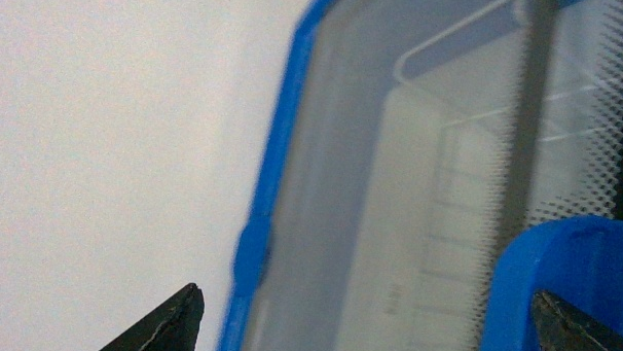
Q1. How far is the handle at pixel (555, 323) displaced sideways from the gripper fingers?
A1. right by 4.1 cm

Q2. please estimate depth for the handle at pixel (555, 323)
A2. 9.0 cm

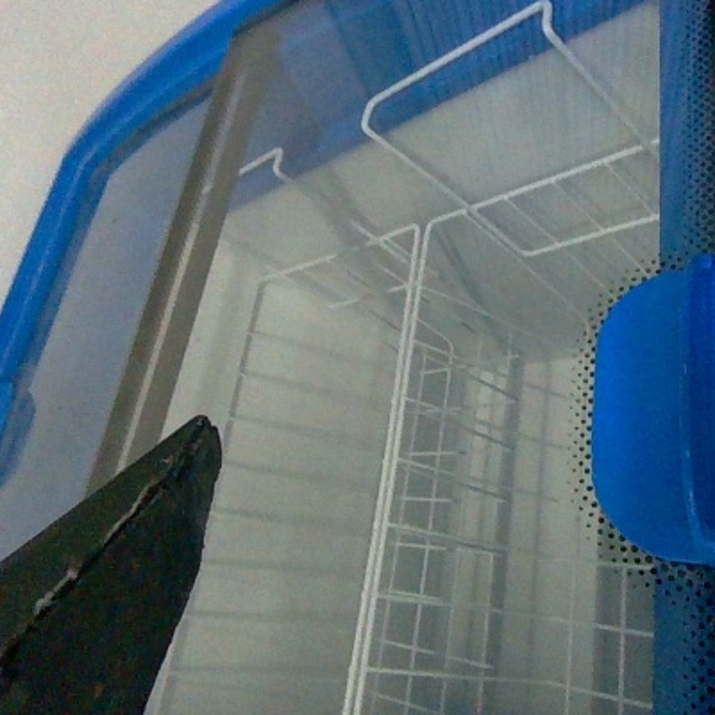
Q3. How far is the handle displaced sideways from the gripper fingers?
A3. right by 4.9 cm

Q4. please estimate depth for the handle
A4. 17.6 cm

